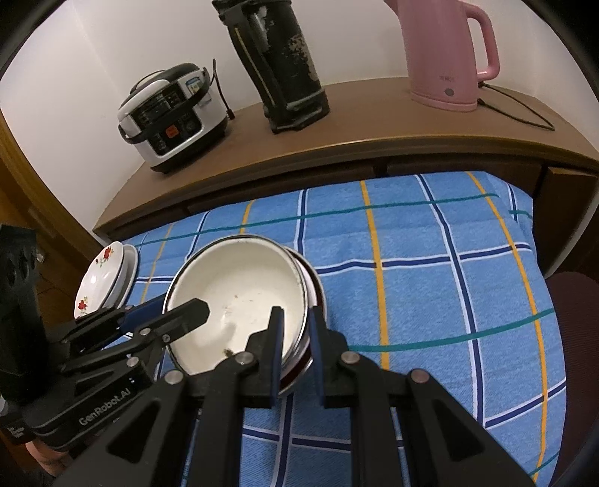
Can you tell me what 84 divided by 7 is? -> 12
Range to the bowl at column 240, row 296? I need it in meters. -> about 0.179 metres
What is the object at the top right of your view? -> It is a pink electric kettle with a handle and a power cord.
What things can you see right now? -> Stacked bowls, plates, a checked cloth, a pink kettle, a small cooker, a dark flask-like container and gripper parts.
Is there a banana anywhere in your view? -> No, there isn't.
